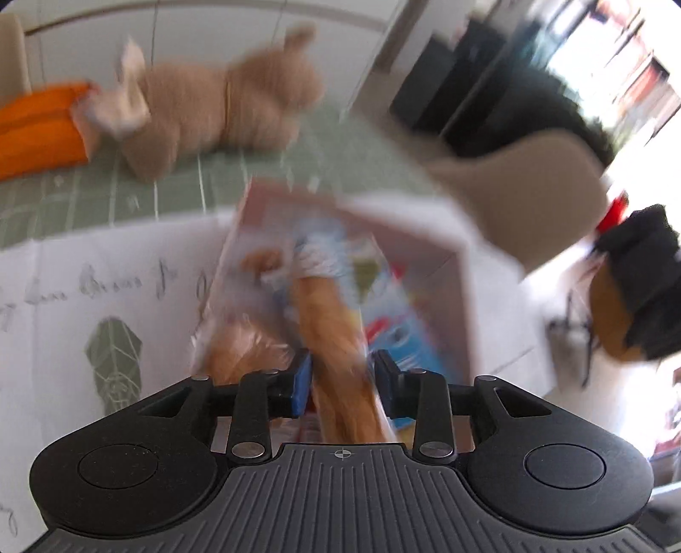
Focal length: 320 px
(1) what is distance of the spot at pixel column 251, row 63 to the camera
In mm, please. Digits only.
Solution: 264
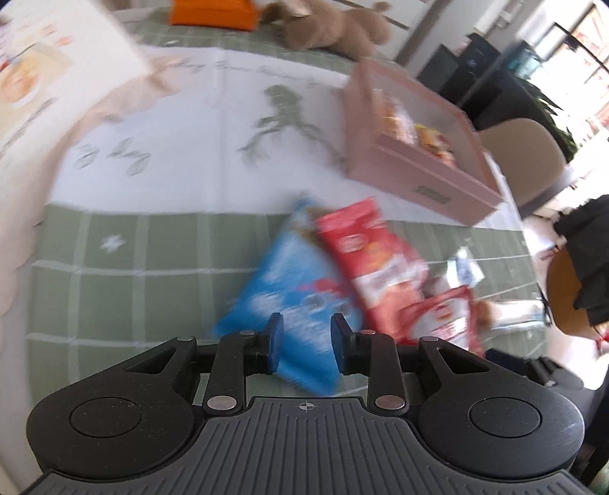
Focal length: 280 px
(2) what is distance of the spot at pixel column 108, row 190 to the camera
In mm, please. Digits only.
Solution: 186
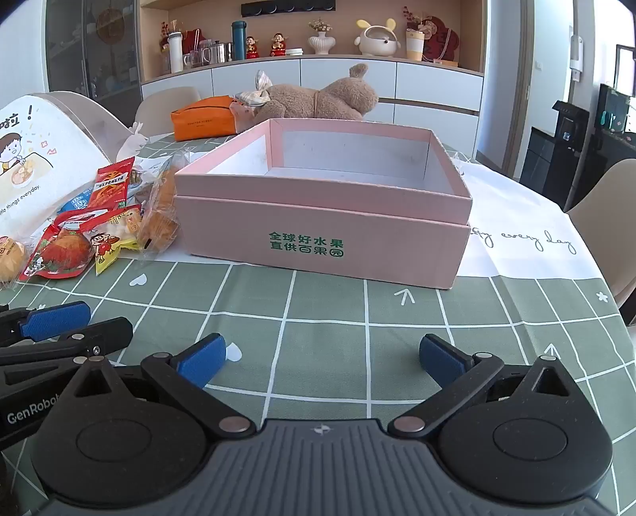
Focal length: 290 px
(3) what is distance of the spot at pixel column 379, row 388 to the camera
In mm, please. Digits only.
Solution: 134
